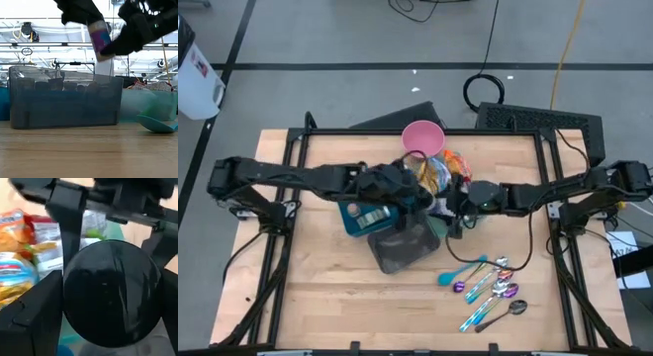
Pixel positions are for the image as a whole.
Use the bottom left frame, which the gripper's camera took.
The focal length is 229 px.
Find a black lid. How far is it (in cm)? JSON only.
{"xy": [112, 293], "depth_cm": 8.5}
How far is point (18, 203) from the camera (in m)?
0.466
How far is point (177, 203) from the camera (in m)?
0.447
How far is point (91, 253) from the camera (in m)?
0.090
